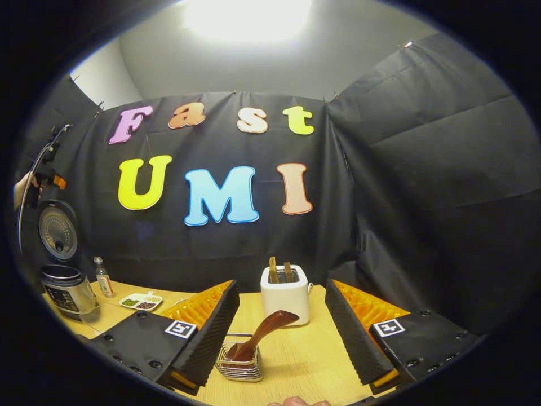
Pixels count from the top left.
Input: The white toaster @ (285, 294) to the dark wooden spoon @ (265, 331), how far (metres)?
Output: 0.191 m.
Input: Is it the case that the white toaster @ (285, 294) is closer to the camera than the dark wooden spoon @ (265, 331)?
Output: No.
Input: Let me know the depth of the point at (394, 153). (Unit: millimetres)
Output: 636 mm.
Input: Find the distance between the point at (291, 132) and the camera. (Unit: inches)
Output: 41.1 in.
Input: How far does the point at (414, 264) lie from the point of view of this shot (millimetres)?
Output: 521 mm.
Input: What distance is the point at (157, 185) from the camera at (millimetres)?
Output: 780 mm.
